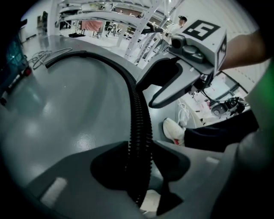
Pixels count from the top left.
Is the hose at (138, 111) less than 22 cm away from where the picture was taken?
yes
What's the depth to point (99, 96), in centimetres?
24.9
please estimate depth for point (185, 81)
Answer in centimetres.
7.4
